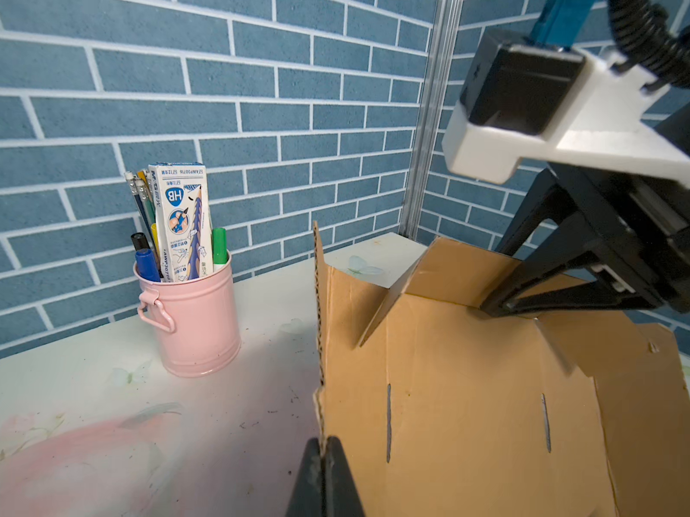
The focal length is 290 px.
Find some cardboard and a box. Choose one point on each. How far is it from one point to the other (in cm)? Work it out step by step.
Cardboard: at (503, 417), depth: about 20.9 cm
Box: at (178, 180), depth: about 27.8 cm
Offset across the image: about 32.4 cm
Depth offset = 27.8 - 20.9 = 6.9 cm
Total distance = sqrt(offset across the image^2 + depth offset^2) = sqrt(32.4^2 + 6.9^2) = 33.1 cm
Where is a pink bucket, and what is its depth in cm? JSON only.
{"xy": [192, 311], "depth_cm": 29.6}
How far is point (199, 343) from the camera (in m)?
0.32
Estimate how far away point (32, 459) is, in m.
0.26
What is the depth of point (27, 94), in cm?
28.8
